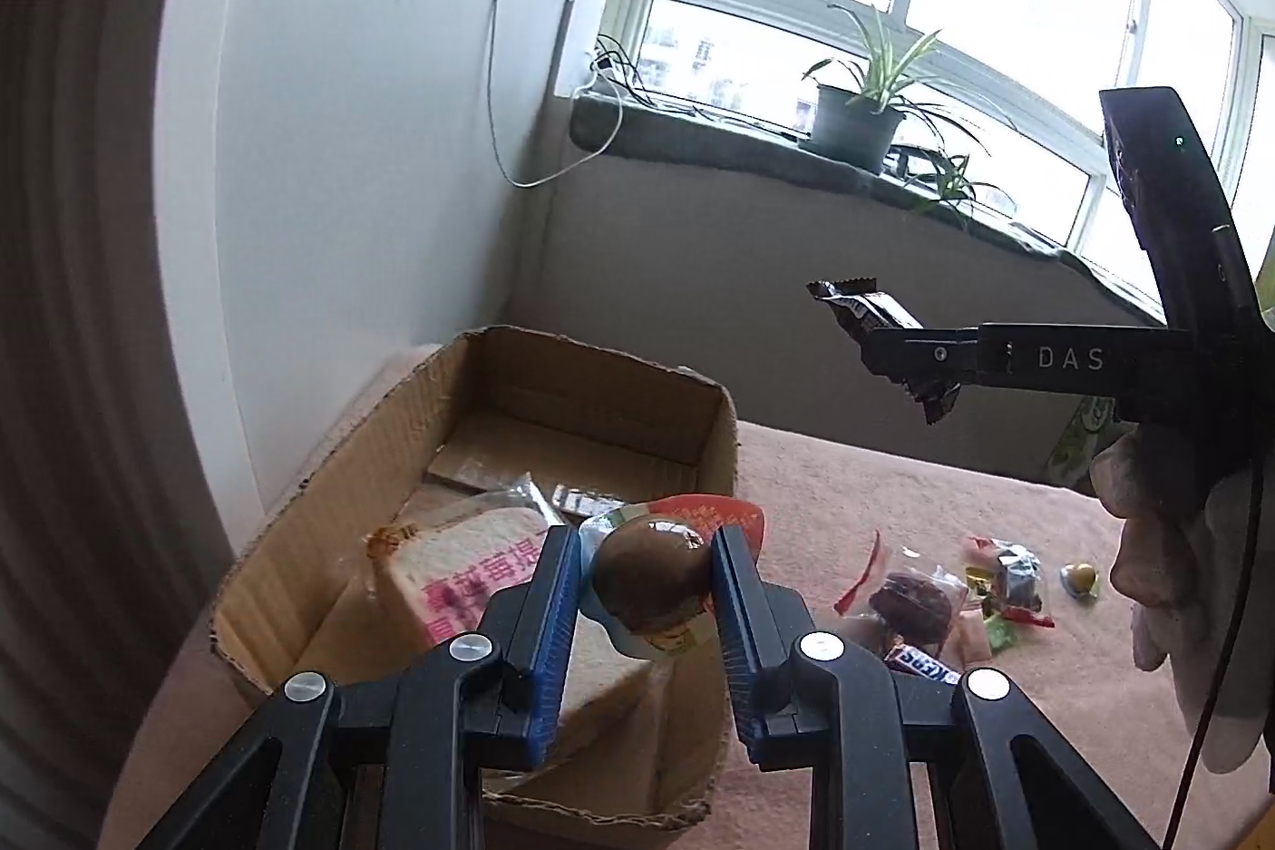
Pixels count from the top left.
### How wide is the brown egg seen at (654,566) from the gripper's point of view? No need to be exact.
Somewhere near 3 cm.

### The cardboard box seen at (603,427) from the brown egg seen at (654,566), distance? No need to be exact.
The distance is about 25 cm.

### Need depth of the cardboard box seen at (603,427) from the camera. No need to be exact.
Estimated at 36 cm.

